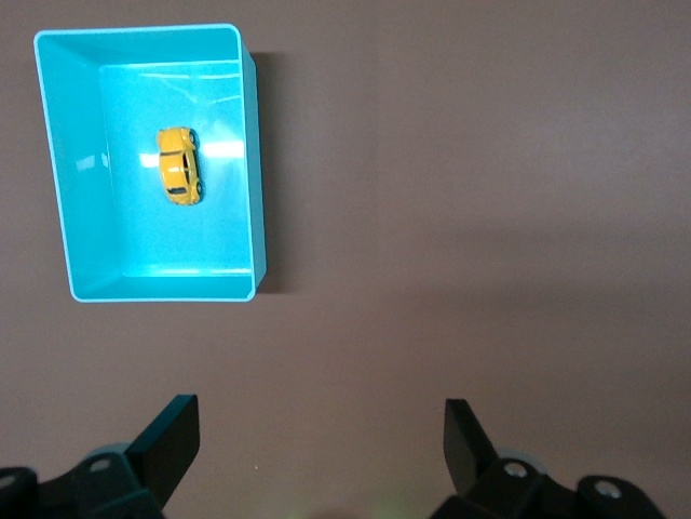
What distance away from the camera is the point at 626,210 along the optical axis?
1.907 ft

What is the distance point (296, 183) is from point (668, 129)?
0.51 meters

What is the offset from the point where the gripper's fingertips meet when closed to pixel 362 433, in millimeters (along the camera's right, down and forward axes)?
(32, 206, 499)

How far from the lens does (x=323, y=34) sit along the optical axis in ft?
1.81

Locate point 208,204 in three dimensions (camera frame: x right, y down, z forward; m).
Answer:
(-0.202, -0.085, 0.603)

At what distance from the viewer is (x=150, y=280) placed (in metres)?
0.60

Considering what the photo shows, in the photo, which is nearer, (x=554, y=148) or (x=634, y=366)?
(x=554, y=148)

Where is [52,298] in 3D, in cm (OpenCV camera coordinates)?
(-45.7, 5.4, 63.9)

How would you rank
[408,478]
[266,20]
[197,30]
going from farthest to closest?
1. [408,478]
2. [266,20]
3. [197,30]

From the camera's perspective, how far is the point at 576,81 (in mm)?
552

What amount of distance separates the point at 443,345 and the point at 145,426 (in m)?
0.50

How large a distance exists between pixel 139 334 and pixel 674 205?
803mm

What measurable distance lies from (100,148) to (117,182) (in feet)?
0.16

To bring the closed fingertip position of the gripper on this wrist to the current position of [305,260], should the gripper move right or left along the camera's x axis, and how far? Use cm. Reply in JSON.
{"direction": "left", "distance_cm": 5.4}

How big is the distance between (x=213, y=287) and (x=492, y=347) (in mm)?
417

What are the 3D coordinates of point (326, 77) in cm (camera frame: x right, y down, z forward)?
(-3.0, -25.2, 56.3)

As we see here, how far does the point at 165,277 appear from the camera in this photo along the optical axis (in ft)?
2.03

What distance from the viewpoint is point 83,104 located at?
54.7 cm

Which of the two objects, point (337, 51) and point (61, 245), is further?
point (61, 245)

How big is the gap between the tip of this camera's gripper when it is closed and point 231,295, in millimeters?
405

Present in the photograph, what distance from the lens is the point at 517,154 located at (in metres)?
0.57

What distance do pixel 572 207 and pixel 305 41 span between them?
0.43 m

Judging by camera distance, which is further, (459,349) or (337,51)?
(459,349)

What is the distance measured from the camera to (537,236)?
0.59 metres

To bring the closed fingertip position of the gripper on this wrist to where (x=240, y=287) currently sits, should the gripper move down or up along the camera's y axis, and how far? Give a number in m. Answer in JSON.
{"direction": "up", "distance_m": 0.031}

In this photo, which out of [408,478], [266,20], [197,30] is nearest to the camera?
[197,30]

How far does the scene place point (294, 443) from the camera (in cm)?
67.2
